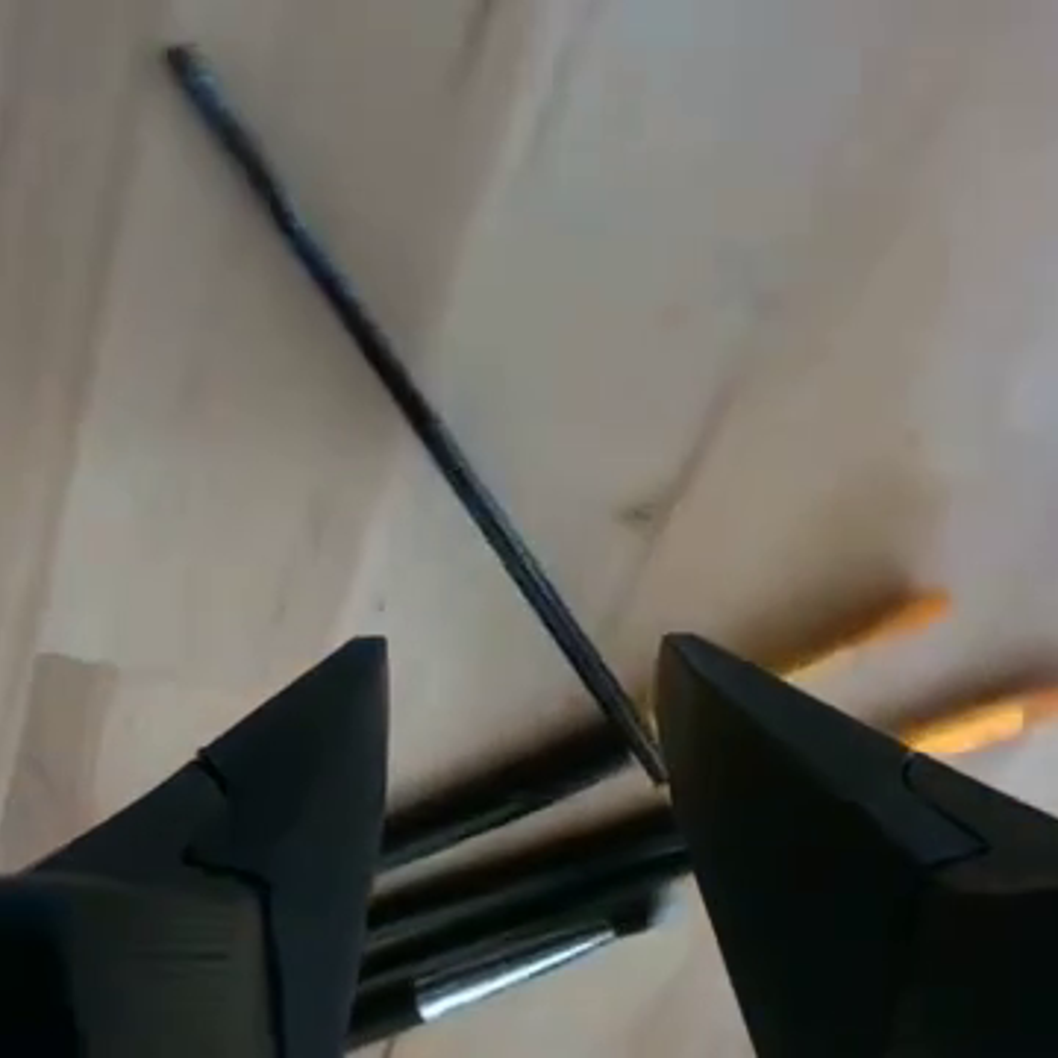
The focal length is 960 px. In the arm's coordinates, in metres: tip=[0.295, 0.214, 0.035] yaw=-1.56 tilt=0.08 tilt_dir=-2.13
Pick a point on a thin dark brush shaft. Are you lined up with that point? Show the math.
Thin dark brush shaft: pixel (186, 63)
Where the gripper would land: (504, 534)
Offset right in the picture ~ -0.040 m
Offset up in the picture ~ 0.065 m
Picture right, in the arm's axes = (cos(yaw), sin(yaw)) = (cos(-1.56), sin(-1.56)) = (0.011, -1.000)
Picture up, in the arm's axes = (-sin(yaw), cos(yaw)) = (1.000, 0.011)
Move = offset right * picture right + offset up * picture up = -0.040 * (0.011, -1.000) + 0.065 * (1.000, 0.011) = (0.065, 0.041) m
New position = tip + move = (0.295, 0.214) + (0.065, 0.041) = (0.360, 0.255) m
Length of the move = sqrt(0.065**2 + 0.041**2) = 0.077 m
Lined up (within 0.02 m)? 0.077 >= 0.02, so no
